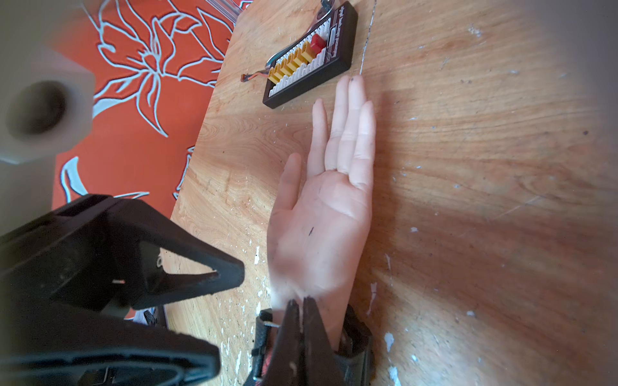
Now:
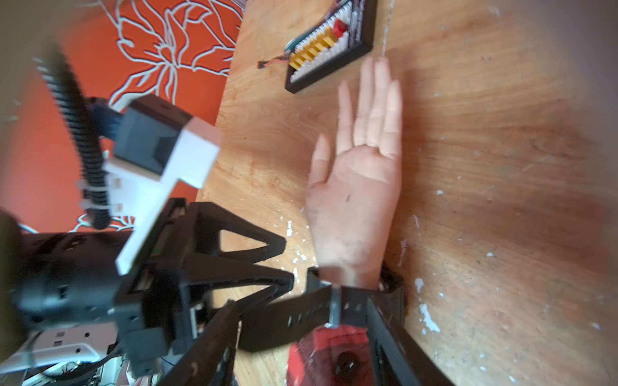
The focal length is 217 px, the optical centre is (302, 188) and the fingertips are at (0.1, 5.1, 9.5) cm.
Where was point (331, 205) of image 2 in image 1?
[292, 237]
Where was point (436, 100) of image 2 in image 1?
[413, 125]
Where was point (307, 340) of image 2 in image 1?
out of view
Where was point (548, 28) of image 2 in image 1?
[533, 52]
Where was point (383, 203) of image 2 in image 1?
[348, 242]
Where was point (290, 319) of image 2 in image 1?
out of view
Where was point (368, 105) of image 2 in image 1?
[340, 126]
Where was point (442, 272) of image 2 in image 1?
[416, 329]
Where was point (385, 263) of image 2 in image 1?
[351, 310]
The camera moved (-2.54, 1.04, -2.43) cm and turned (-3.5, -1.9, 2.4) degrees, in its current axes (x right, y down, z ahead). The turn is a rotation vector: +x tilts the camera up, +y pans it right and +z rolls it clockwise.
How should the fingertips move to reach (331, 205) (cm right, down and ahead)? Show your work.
Same point in image 1: (292, 237)
Lens distortion: small
With the camera's turn undone = (292, 237) rotated by (3.5, 1.9, -2.4) degrees = (301, 223)
Disparity in x = 301 - 331 = -30 px
Pixels from centre = 301 - 302 = -1 px
Depth = (focal length × move right - pixels from centre × move ahead) / disparity = (217 × (-2.54) - (-1) × (-2.43)) / (-30) = (-551.18 - 2.43) / (-30) = -553.61 / (-30) = 18.5 cm
Right of the camera = (x - centre x) × depth / focal length = (331 - 302) × 18.5 / 217 = 2.5 cm
Down from the camera = (y - centre y) × depth / focal length = (205 - 188) × 18.5 / 217 = 1.4 cm
Offset = (right, down, depth) - fingertips = (2.5, 1.4, 18.5) - (0.1, 5.1, 9.5) = (2.4, -3.7, 9.0) cm
If I closed now, would that point be between the fingertips? no
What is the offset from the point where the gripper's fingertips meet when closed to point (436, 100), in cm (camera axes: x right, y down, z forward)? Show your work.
Same point in image 1: (413, 125)
Lens distortion: small
With the camera's turn undone = (413, 125) rotated by (3.5, 1.9, -2.4) degrees = (422, 104)
Disparity in x = 422 - 436 = -14 px
Pixels from centre = 422 - 302 = 120 px
Depth = (focal length × move right - pixels from centre × move ahead) / disparity = (217 × (-2.54) - 120 × (-2.43)) / (-14) = (-551.18 - (-291.6)) / (-14) = -259.58 / (-14) = 18.5 cm
Right of the camera ≈ 11.5 cm
Down from the camera ≈ -7.0 cm
Offset = (right, down, depth) - fingertips = (11.5, -7.0, 18.5) - (0.1, 5.1, 9.5) = (11.4, -12.1, 9.0) cm
If I closed now, would that point be between the fingertips? no
